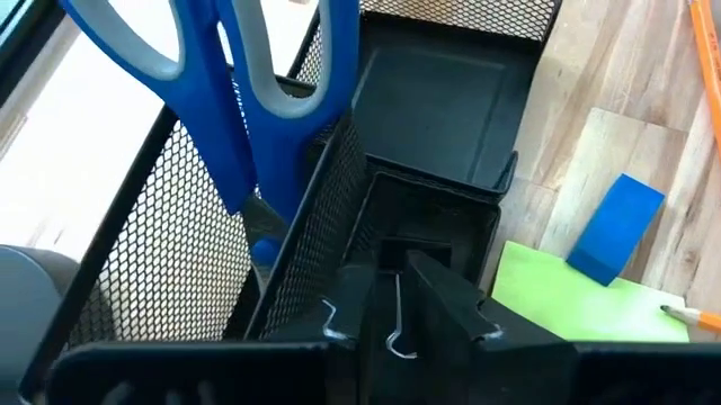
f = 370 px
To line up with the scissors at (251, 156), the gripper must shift left.
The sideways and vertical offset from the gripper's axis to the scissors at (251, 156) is 42mm left and 32mm up.
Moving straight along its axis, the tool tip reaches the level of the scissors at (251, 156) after 8mm.
